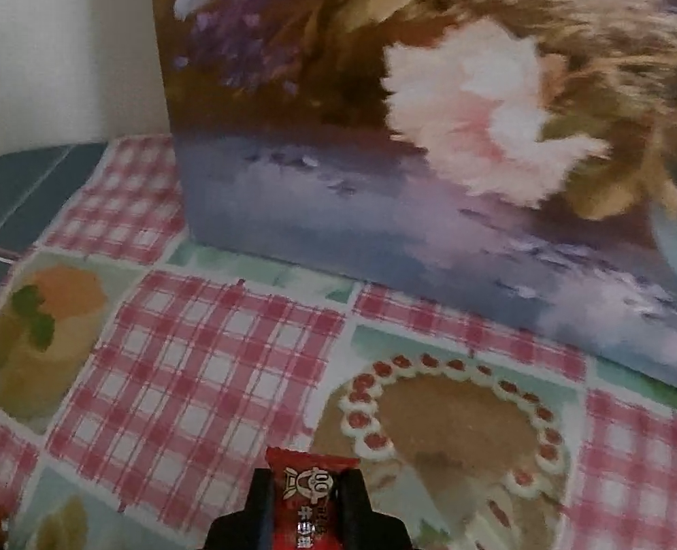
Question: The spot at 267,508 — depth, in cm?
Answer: 9.0 centimetres

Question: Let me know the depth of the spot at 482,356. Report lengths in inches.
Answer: 7.3 inches

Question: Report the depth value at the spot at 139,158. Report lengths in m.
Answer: 0.312 metres

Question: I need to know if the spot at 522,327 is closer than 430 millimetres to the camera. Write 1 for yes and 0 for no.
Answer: 1

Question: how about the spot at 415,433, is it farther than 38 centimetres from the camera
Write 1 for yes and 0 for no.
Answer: 0

